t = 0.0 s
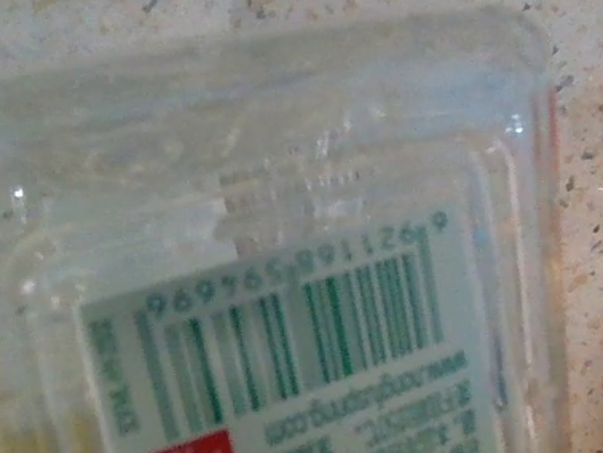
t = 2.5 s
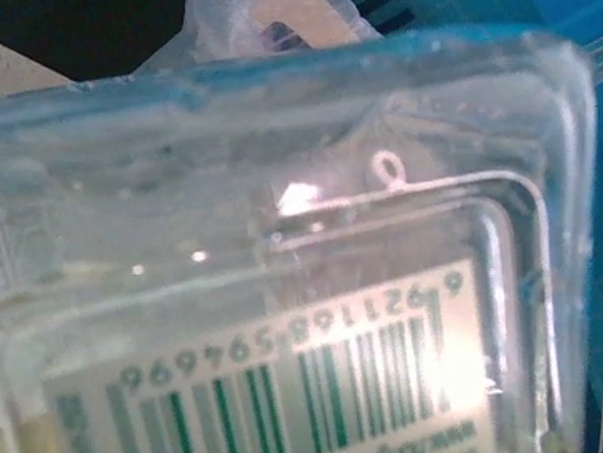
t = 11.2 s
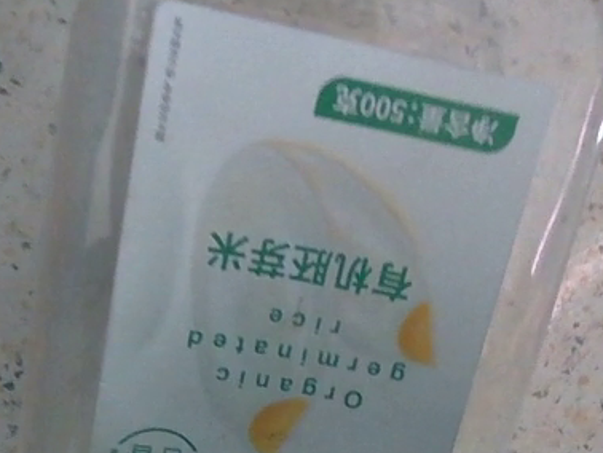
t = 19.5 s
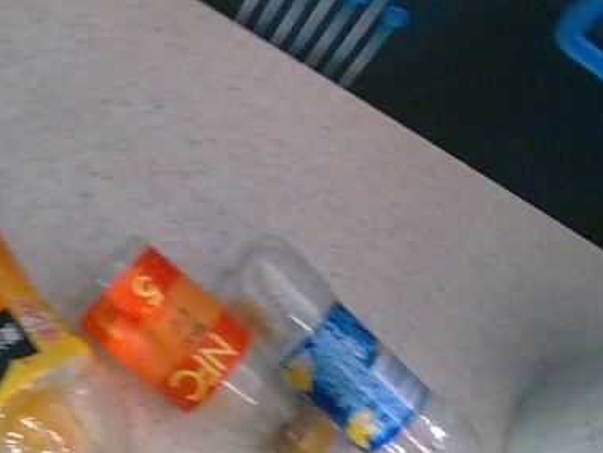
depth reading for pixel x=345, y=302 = 45.4 centimeters
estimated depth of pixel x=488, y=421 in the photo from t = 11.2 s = 16.2 centimeters
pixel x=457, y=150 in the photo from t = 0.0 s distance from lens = 11.5 centimeters
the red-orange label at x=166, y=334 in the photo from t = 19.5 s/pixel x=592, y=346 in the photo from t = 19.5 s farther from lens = pixel x=592, y=346 in the photo from t = 19.5 s
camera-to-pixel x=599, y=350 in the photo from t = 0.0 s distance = 13.4 centimeters
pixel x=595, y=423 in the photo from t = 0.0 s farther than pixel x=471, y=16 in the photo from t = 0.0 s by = 2.4 centimeters
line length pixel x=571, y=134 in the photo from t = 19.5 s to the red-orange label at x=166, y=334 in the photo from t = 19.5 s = 44.0 centimeters
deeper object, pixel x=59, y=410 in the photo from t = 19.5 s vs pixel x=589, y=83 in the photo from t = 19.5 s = pixel x=589, y=83 in the photo from t = 19.5 s
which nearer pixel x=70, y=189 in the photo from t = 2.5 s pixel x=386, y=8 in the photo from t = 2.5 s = pixel x=70, y=189 in the photo from t = 2.5 s
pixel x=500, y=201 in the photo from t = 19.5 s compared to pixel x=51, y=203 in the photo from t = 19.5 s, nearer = pixel x=51, y=203 in the photo from t = 19.5 s
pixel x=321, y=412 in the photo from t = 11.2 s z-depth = 10.4 centimeters
